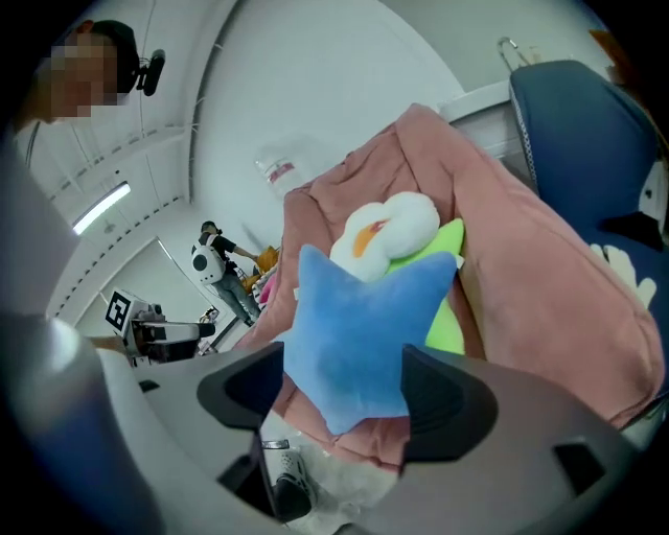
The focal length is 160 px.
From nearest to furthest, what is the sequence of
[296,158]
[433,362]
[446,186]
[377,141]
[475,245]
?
[433,362] < [475,245] < [446,186] < [377,141] < [296,158]

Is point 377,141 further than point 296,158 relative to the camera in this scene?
No

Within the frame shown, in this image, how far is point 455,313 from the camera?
0.812ft

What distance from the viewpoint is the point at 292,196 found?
2.025 ft

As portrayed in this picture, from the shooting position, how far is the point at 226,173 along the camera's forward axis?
147.4cm

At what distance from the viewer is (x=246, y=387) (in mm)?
51

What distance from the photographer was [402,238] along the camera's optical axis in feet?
0.845

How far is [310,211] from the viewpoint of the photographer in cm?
57.9

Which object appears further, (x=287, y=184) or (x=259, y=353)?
(x=287, y=184)

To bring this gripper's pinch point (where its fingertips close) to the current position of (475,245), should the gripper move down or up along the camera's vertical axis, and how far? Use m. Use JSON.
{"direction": "up", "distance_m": 0.089}

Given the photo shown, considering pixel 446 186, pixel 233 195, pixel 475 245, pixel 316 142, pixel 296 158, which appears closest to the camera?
pixel 475 245

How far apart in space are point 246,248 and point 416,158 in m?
2.755

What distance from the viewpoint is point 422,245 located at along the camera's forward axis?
0.251 meters

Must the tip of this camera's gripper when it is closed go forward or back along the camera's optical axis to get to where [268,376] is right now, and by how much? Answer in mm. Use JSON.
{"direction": "back", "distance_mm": 40}

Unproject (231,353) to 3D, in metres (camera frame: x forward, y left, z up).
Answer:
(0.059, 0.049, -0.039)

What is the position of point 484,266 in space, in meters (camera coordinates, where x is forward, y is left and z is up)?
(0.170, -0.198, 0.002)

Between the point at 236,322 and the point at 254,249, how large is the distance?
1.682m

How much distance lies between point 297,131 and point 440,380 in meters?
1.321

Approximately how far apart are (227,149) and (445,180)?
6.555 ft

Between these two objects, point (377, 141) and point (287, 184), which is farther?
point (287, 184)

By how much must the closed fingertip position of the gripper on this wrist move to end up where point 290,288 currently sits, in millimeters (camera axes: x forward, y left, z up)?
(338, 133, -6)

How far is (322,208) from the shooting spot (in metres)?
0.579

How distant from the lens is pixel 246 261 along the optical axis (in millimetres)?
2790

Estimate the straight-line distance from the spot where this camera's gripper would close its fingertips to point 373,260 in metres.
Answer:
0.228

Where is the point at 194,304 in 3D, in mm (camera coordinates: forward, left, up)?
(2552, 2955, -746)

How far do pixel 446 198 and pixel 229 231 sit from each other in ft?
9.821

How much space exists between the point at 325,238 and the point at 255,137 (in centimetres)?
127.6
